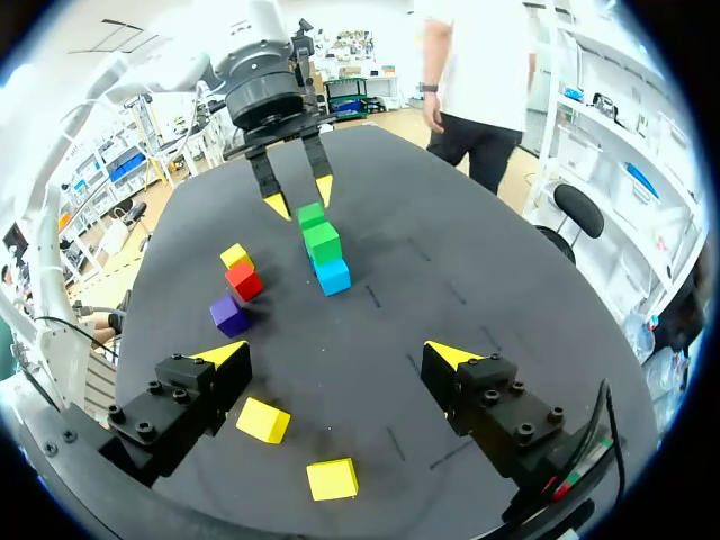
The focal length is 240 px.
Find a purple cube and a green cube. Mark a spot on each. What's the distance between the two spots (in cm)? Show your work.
Purple cube: pixel (226, 312), depth: about 22.0 cm
Green cube: pixel (321, 236), depth: about 23.6 cm
Offset in the image plane: about 12.4 cm
Depth offset = 23.6 - 22.0 = 1.6 cm
Distance = sqrt(offset in the image plane^2 + depth offset^2) = sqrt(12.4^2 + 1.6^2) = 12.5 cm
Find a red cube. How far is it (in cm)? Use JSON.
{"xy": [241, 276], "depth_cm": 25.2}
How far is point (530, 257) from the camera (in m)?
0.257
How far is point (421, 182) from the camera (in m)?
0.402
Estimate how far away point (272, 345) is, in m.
0.223
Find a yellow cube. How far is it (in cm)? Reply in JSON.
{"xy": [261, 421], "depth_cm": 14.4}
